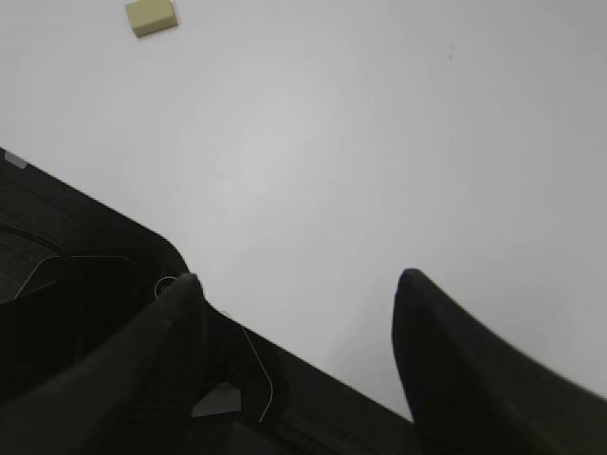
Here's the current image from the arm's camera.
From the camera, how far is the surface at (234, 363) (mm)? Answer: 825 mm
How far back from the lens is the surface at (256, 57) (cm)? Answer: 33.2 cm
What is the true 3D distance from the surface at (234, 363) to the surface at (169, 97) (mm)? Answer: 609 mm
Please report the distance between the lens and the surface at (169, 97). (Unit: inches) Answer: 12.9 in
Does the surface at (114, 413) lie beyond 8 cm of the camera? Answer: nope
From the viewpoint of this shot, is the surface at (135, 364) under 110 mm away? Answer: yep
